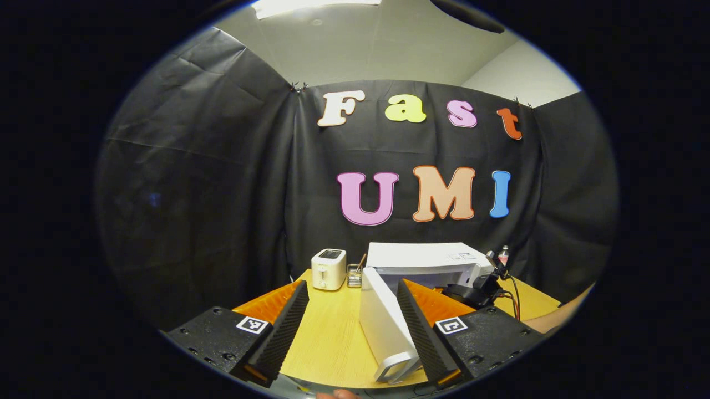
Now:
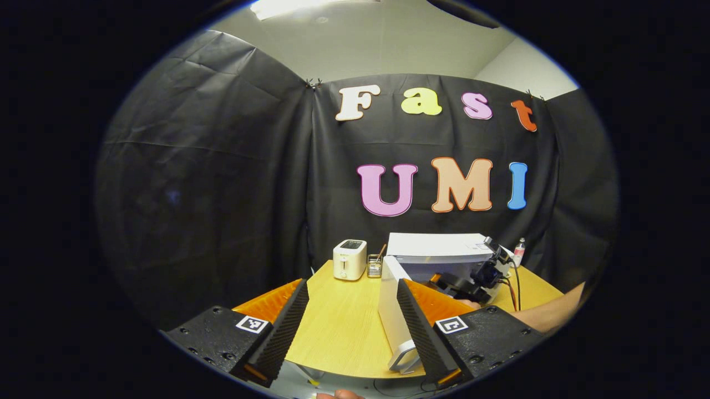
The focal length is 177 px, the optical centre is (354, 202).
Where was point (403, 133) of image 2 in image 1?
[385, 141]
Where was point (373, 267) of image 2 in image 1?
[353, 277]
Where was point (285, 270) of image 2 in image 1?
[263, 278]
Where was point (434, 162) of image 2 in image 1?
[415, 170]
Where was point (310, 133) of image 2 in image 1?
[291, 138]
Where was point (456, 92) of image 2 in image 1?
[441, 100]
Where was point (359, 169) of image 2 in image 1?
[339, 177]
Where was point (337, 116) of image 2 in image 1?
[319, 122]
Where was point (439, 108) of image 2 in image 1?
[423, 116]
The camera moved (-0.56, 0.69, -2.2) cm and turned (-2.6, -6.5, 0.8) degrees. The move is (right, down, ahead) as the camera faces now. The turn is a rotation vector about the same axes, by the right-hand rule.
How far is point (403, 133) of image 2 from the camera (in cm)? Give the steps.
In image 1: (385, 141)
Lens distortion: too large to triangulate
Estimated depth ≈ 83.0 cm
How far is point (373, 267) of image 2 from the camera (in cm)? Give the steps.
In image 1: (353, 277)
Lens distortion: too large to triangulate
Estimated depth ≈ 74.4 cm
